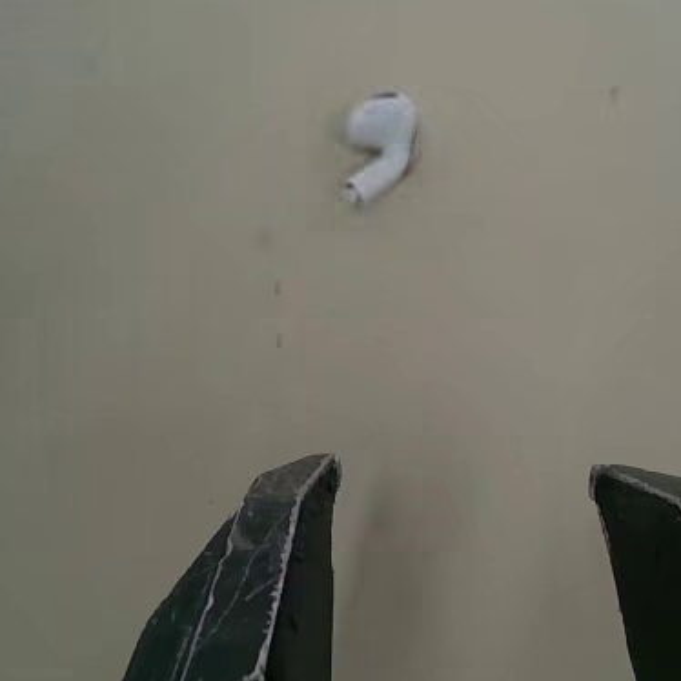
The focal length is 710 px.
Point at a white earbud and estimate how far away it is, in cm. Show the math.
Position in the image: (383, 122)
Edges: (354, 147), (414, 150)
Size in pixels = √((414 - 354)² + (150 - 147)²) = 60 px
Real size ≈ 1.4 cm
Depth = focal length × real size / size in pixels = 710 × 1.4 / 60 = 16.6 cm
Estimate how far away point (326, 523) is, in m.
0.087
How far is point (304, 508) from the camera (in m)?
0.079
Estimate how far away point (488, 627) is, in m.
0.109
